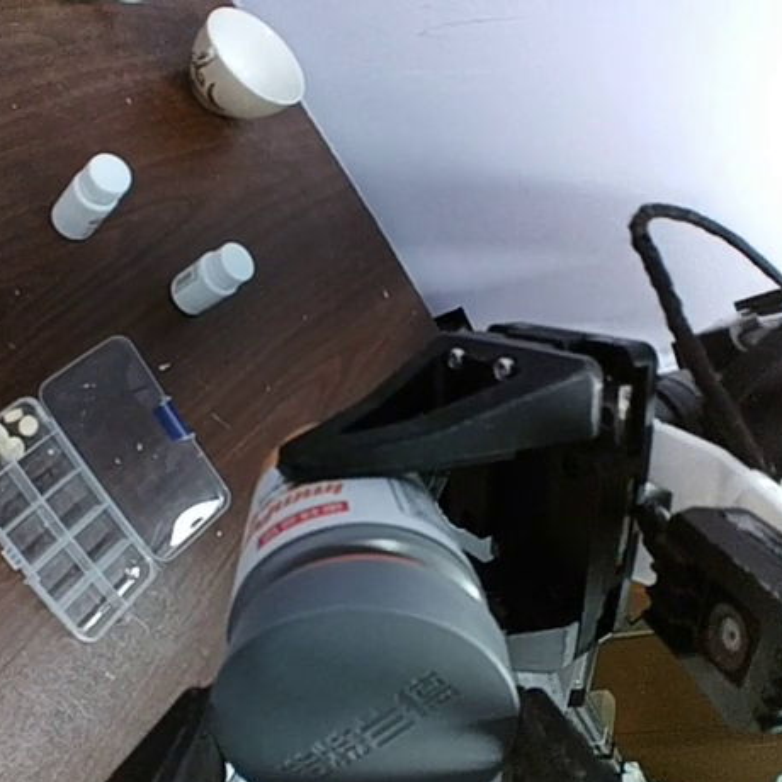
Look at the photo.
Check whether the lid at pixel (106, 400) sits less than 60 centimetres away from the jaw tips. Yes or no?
Yes.
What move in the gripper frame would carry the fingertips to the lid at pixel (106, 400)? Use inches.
left: 6.2, down: 1.4 and forward: 9.6
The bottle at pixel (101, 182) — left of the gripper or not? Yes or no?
Yes.
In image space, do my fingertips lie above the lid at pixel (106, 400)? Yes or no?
No.
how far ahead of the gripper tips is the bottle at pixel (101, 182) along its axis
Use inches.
10.4
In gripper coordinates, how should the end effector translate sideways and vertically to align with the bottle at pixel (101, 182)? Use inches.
left: 6.1 and up: 3.8
